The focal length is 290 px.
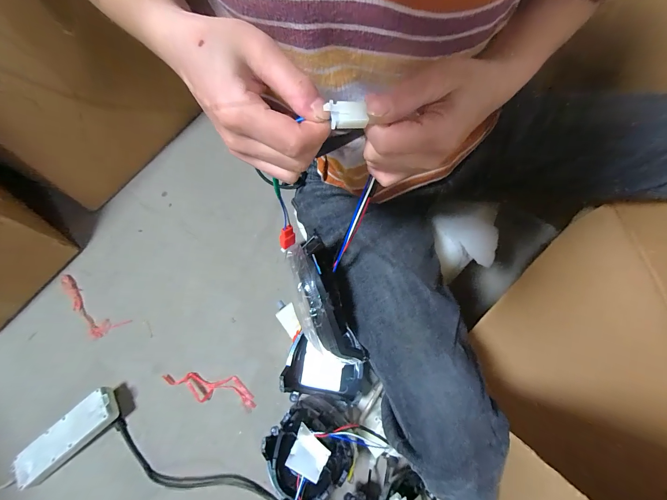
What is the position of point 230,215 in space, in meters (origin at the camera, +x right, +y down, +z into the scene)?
(-0.318, -0.107, 0.905)

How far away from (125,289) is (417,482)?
0.87 metres

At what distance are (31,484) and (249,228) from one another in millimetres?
734

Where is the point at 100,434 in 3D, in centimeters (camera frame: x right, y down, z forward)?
(-52.8, 41.9, 66.3)

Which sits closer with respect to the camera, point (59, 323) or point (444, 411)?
point (444, 411)

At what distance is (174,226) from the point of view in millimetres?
918

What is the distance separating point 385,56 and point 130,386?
841 mm

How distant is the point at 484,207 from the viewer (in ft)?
1.57

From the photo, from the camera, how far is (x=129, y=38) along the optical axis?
2.979 feet

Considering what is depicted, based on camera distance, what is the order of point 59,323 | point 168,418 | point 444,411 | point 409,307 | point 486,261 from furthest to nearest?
point 59,323
point 168,418
point 486,261
point 409,307
point 444,411

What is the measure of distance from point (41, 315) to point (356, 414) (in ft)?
3.04

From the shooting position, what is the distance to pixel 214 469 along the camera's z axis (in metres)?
0.63

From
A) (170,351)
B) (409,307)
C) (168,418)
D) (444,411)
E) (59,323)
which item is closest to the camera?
(444,411)

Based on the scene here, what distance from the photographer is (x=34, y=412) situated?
727 mm

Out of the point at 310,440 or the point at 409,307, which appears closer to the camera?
the point at 409,307

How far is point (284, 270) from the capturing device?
2.778 feet

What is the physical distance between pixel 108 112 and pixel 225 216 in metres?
0.48

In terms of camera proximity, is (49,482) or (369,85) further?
(49,482)

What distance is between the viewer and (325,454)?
477 mm

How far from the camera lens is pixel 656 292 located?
503 mm

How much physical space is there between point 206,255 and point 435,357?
2.516 ft

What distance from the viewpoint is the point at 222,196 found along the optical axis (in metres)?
0.93

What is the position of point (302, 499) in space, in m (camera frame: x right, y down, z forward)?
(-0.053, 0.424, 0.496)
